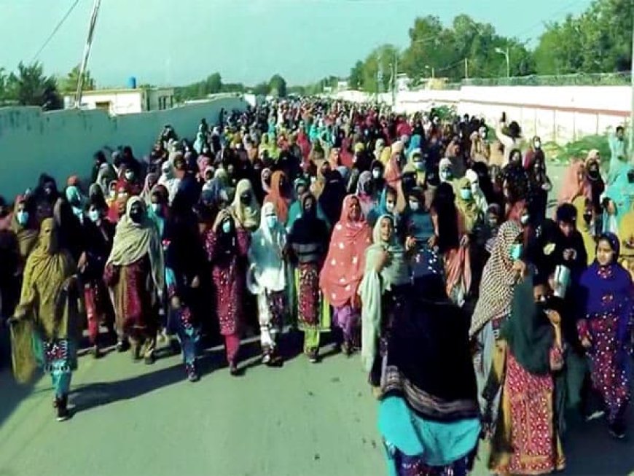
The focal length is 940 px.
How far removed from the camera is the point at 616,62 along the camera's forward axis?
5419cm

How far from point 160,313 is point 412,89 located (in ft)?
239

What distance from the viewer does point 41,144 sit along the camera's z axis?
1755 cm

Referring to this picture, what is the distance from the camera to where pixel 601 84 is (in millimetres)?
30406

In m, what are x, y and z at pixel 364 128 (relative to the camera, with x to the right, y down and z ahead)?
(1.01, -2.31, 19.86)

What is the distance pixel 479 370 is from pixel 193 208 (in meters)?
2.92

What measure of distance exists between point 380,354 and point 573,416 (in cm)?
130

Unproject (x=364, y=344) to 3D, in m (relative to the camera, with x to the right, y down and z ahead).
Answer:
(0.32, 0.70, 6.22)

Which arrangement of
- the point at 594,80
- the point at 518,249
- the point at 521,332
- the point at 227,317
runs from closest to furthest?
the point at 521,332, the point at 518,249, the point at 227,317, the point at 594,80

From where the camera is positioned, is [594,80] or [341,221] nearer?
[341,221]

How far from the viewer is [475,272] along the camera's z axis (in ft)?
23.1

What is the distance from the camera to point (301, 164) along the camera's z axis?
13.9 m

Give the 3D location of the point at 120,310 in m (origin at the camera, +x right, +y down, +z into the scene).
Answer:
(-1.50, 0.55, 7.18)

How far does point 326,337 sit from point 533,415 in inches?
136

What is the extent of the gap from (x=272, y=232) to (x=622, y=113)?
20966mm

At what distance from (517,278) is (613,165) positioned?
807 cm

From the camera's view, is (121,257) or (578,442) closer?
(578,442)

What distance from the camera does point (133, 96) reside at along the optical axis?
46562 millimetres

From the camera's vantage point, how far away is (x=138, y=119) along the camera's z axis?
2709 centimetres

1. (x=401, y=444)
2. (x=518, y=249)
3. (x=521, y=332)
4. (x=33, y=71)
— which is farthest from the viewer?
(x=33, y=71)

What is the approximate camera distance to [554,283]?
552cm

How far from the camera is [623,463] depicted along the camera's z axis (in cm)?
526

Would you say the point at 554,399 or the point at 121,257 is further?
the point at 121,257
